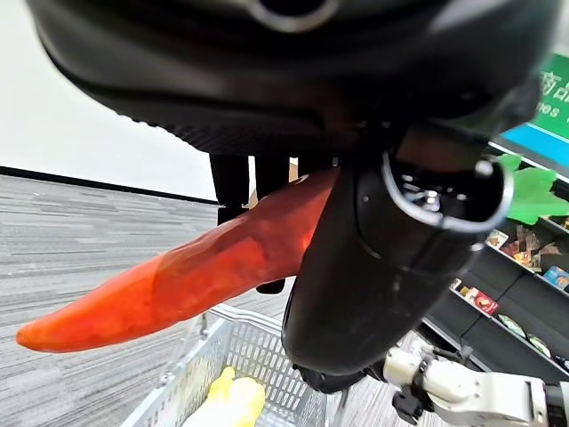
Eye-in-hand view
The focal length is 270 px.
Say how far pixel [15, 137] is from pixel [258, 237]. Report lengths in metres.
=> 1.774 metres
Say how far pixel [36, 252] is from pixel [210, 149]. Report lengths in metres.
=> 1.354 metres
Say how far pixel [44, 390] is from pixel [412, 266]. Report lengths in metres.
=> 0.998 metres
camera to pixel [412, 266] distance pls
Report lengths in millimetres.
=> 67 millimetres
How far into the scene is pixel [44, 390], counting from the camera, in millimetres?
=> 677 millimetres
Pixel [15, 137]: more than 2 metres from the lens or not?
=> no
